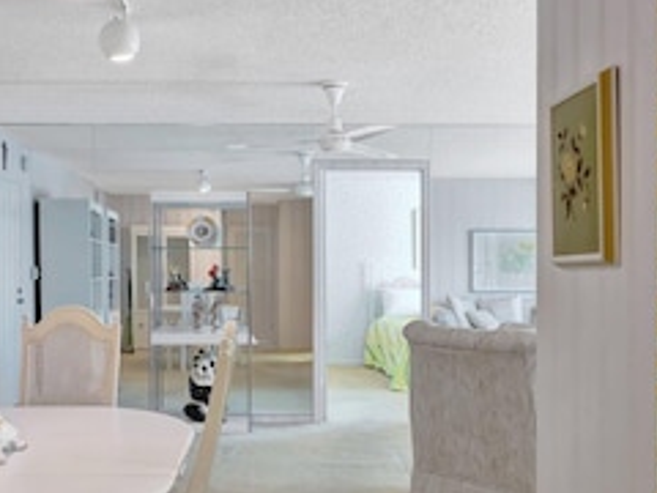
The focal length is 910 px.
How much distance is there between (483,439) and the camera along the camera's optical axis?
4219mm

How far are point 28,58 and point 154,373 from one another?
2954mm

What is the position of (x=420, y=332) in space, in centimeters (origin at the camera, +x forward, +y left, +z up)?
(465, -46, -44)

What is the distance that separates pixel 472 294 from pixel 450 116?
3743 millimetres

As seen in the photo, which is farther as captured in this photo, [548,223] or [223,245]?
[223,245]

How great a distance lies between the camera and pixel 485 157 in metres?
9.08

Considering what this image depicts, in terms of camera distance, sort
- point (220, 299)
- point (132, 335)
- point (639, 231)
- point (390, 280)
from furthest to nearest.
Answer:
point (132, 335) > point (390, 280) > point (220, 299) > point (639, 231)

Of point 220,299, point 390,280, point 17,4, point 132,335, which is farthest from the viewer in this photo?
point 132,335

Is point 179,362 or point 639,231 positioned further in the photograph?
point 179,362

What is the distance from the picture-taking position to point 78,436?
8.06 feet

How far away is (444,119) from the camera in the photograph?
7.08 metres

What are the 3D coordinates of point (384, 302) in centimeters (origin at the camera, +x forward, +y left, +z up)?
(915, -54, -57)

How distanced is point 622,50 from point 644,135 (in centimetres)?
26

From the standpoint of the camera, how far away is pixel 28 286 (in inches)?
308

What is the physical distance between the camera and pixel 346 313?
9.22 m

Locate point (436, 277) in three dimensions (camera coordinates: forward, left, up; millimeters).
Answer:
(10381, -1199, -370)

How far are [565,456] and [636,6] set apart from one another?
4.09 ft

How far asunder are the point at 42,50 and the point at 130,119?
6.71ft

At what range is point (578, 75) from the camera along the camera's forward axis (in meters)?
2.63

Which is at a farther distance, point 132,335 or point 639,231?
point 132,335

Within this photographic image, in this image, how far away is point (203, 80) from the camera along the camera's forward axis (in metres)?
5.54

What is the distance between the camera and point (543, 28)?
2.96 metres

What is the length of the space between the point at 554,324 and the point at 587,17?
0.89m
